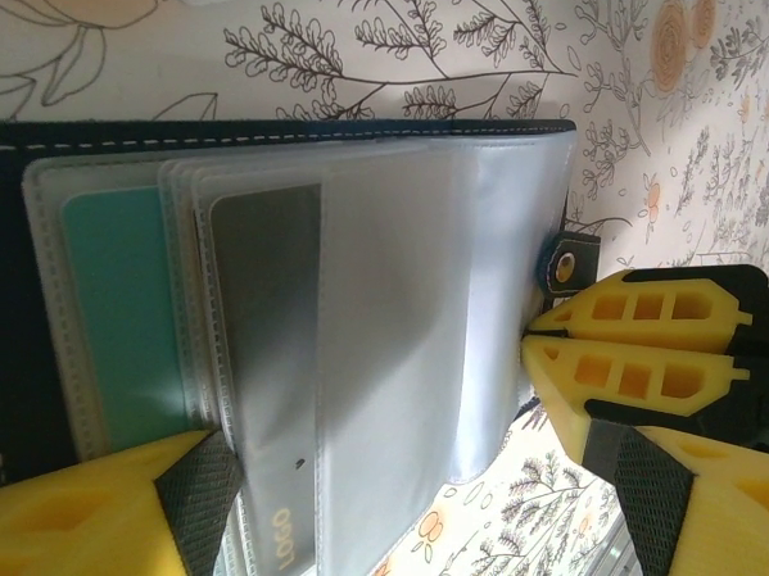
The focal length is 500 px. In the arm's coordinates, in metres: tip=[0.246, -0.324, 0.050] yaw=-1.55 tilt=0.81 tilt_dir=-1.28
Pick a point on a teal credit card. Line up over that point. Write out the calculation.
Teal credit card: pixel (116, 236)
Going straight down, the gripper lands at: (351, 409)
Error right in the picture ≈ -0.038 m
Error up in the picture ≈ 0.044 m
Picture right, in the arm's axes = (cos(yaw), sin(yaw)) = (cos(-1.55), sin(-1.55)) = (0.021, -1.000)
Picture up, in the arm's axes = (-sin(yaw), cos(yaw)) = (1.000, 0.021)
Move = error right × picture right + error up × picture up = -0.038 × (0.021, -1.000) + 0.044 × (1.000, 0.021) = (0.043, 0.039) m
Target = tip + move = (0.246, -0.324) + (0.043, 0.039) = (0.289, -0.285) m
Distance to move = √(0.043² + 0.039²) = 0.058 m
Lined up before moving (within 0.02 m)? 0.058 ≥ 0.02, so no
